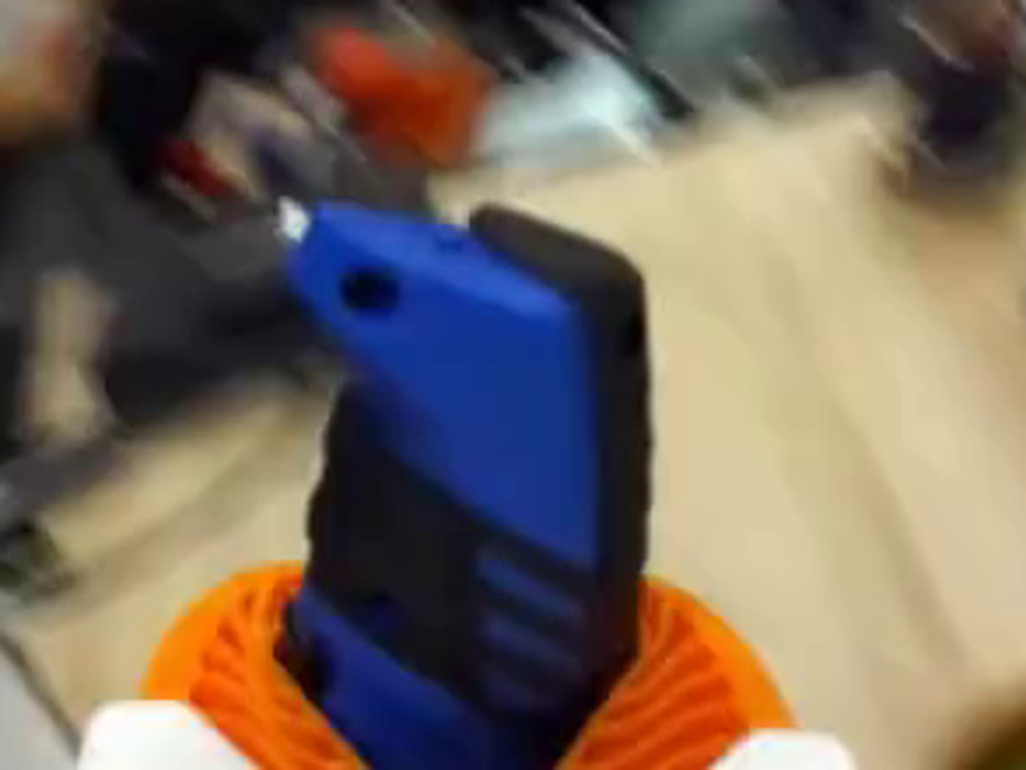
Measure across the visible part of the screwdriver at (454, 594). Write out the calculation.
True span ≈ 4.3 cm
Opposite edges: (304, 590), (640, 599)
Apparent span = √((640 − 304)² + (599 − 590)²) = 336 px
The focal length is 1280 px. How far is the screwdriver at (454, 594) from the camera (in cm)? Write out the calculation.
Distance = focal length × true span ÷ apparent span = 1280 × 4.3 ÷ 336 = 16.4 cm
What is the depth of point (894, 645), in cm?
61.0
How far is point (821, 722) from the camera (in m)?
0.591
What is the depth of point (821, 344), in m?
0.753
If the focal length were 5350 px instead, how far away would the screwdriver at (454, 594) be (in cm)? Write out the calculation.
Distance = focal length × true span ÷ apparent span = 5350 × 4.3 ÷ 336 = 68.5 cm
